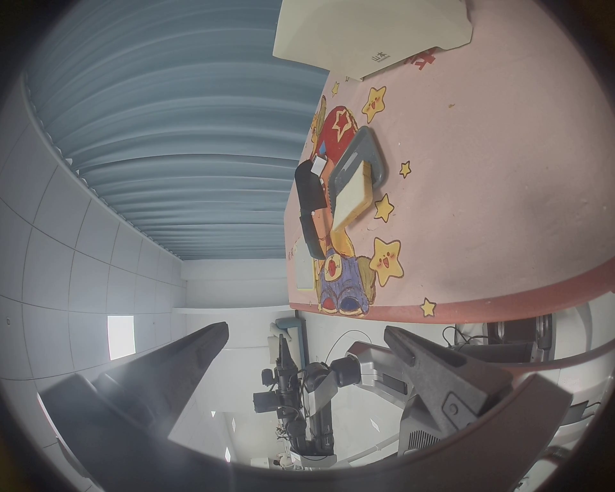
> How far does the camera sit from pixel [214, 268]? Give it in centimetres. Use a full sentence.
Pixel [214, 268] is at a depth of 349.2cm.
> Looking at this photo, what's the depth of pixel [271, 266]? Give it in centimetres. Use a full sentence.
Pixel [271, 266] has a depth from the camera of 378.6cm.
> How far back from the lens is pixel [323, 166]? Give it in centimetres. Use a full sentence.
Looking through the camera, pixel [323, 166] is about 38.5cm away.
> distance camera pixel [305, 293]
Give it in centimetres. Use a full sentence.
From the viewpoint of this photo, pixel [305, 293] is 58.5cm away.
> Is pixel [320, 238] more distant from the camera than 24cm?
Yes.
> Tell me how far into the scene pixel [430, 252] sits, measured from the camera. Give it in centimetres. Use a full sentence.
The depth of pixel [430, 252] is 13.7cm.
